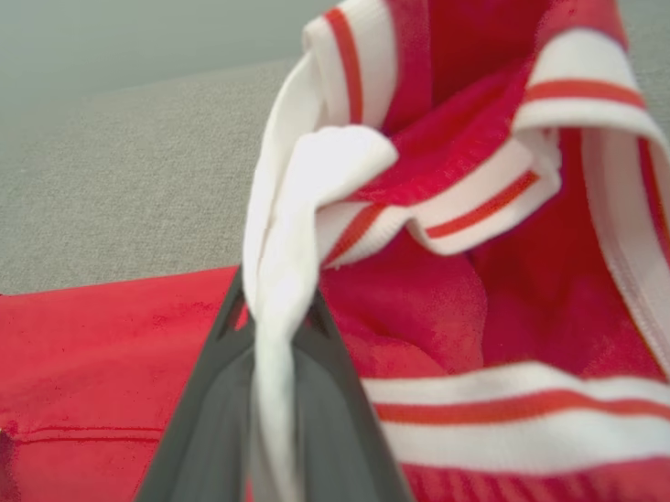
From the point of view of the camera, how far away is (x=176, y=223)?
0.882ft

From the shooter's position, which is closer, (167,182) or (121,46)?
(167,182)

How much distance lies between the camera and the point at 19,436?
0.194m

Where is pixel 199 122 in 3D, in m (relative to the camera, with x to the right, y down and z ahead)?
(-0.104, -0.100, 0.337)

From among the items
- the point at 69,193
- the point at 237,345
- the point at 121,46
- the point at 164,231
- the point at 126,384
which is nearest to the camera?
the point at 237,345

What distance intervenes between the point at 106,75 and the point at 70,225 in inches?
22.54

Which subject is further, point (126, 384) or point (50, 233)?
point (50, 233)

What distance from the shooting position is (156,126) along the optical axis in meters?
0.350

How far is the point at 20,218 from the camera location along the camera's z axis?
1.020 ft

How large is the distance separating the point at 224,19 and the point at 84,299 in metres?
0.545

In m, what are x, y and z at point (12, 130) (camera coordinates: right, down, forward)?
(-0.338, -0.128, 0.419)

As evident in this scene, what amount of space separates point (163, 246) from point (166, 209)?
31 mm

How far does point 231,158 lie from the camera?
29.6cm

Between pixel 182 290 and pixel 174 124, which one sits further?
pixel 174 124

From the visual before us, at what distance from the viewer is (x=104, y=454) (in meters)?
0.185

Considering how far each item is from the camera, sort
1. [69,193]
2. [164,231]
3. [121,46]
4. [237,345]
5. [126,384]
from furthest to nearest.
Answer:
[121,46] > [69,193] > [164,231] > [126,384] > [237,345]

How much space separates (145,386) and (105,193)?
6.54 inches

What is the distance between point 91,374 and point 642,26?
38.6cm

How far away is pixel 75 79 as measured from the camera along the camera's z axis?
2.450ft

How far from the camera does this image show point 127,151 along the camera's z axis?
1.094 ft

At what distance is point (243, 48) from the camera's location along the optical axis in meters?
0.671

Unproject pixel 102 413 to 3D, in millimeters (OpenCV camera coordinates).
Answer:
(-107, 77, 197)

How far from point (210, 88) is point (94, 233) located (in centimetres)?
16.9
